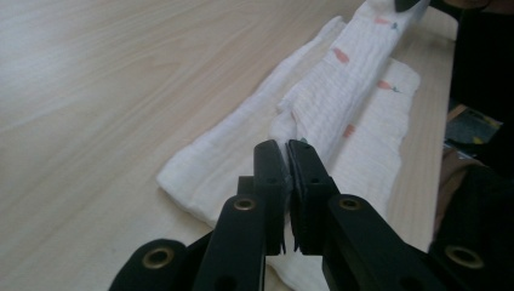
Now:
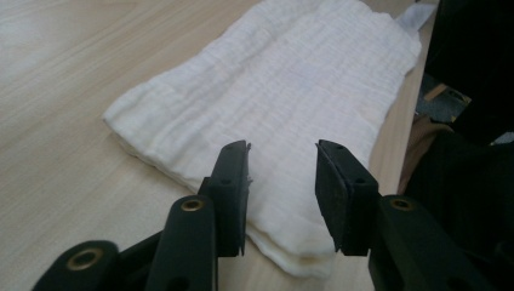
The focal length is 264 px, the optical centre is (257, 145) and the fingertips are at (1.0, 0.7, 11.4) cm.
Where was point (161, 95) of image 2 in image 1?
[201, 151]
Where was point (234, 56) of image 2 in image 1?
[266, 108]
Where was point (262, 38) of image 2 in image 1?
[291, 89]
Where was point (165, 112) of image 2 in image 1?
[205, 166]
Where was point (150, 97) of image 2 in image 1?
[192, 154]
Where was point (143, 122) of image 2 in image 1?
[185, 177]
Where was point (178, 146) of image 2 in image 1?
[216, 195]
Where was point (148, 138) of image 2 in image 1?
[190, 192]
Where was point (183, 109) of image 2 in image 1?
[221, 162]
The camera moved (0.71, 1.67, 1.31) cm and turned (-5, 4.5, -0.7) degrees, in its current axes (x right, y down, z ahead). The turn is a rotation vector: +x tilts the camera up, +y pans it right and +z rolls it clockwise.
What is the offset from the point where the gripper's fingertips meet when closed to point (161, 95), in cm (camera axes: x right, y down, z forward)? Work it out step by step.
Match in image 1: (201, 151)
Lens distortion: small
Without the rotation = (201, 151) rotated by (5, -4.5, 0.7) degrees = (179, 127)
Disparity in y = 127 - 95 = 32 px
Pixels from centre = 127 - 145 = -18 px
Depth = (focal length · move down - pixels from centre · move ahead) / disparity = (264 · 1.67 - (-18) · 1.31) / 32 = (440.88 - (-23.58)) / 32 = 464.46 / 32 = 14.5 cm
Right of the camera = (x - centre x) · depth / focal length = (161 - 257) · 14.5 / 264 = -5.3 cm
Down from the camera = (y - centre y) · depth / focal length = (95 - 145) · 14.5 / 264 = -2.7 cm
From the fingertips = (right, down, depth) - fingertips = (-5.3, -2.7, 14.5) - (1.0, 0.7, 11.4) = (-6.3, -3.4, 3.1) cm
If I closed now, would that point be between the fingertips? no
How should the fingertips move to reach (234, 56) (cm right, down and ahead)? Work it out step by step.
Match in image 1: (266, 108)
Lens distortion: small
Without the rotation = (266, 108) rotated by (5, -4.5, 0.7) degrees = (246, 84)
Disparity in y = 84 - 56 = 28 px
Pixels from centre = 84 - 145 = -61 px
Depth = (focal length · move down - pixels from centre · move ahead) / disparity = (264 · 1.67 - (-61) · 1.31) / 28 = (440.88 - (-79.91)) / 28 = 520.79 / 28 = 18.6 cm
Right of the camera = (x - centre x) · depth / focal length = (234 - 257) · 18.6 / 264 = -1.6 cm
Down from the camera = (y - centre y) · depth / focal length = (56 - 145) · 18.6 / 264 = -6.3 cm
From the fingertips = (right, down, depth) - fingertips = (-1.6, -6.3, 18.6) - (1.0, 0.7, 11.4) = (-2.6, -7.0, 7.2) cm
If I closed now, would that point be between the fingertips? no
